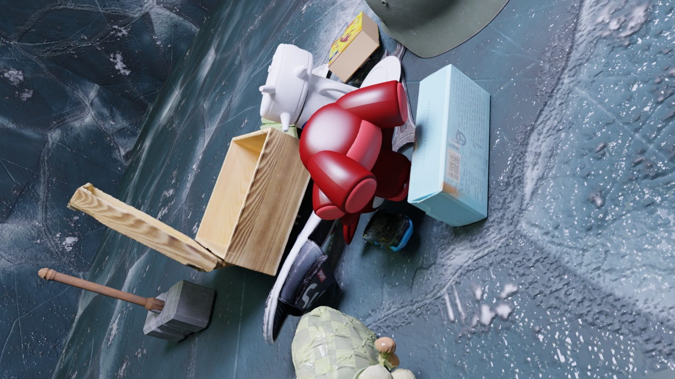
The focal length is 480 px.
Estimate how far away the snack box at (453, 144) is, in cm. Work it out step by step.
Edges: (456, 68), (446, 224)
Real span ≈ 17.8 cm
Apparent span = √((456 - 446)² + (224 - 68)²) = 156 px
Distance from the camera = focal length · real span / apparent span = 480 · 17.8 / 156 = 54.8 cm
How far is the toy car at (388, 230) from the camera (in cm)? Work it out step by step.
Edges: (368, 221), (410, 238)
Real span ≈ 5.6 cm
Apparent span = √((410 - 368)² + (238 - 221)²) = 45 px
Distance from the camera = focal length · real span / apparent span = 480 · 5.6 / 45 = 59.7 cm
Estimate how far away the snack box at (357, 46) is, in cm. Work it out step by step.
Edges: (375, 23), (332, 73)
Real span ≈ 12.1 cm
Apparent span = √((375 - 332)² + (73 - 23)²) = 66 px
Distance from the camera = focal length · real span / apparent span = 480 · 12.1 / 66 = 88.0 cm
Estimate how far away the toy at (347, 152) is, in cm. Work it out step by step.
Edges: (350, 91), (350, 242)
Real span ≈ 18.1 cm
Apparent span = 242 - 91 = 151 px
Distance from the camera = focal length · real span / apparent span = 480 · 18.1 / 151 = 57.5 cm
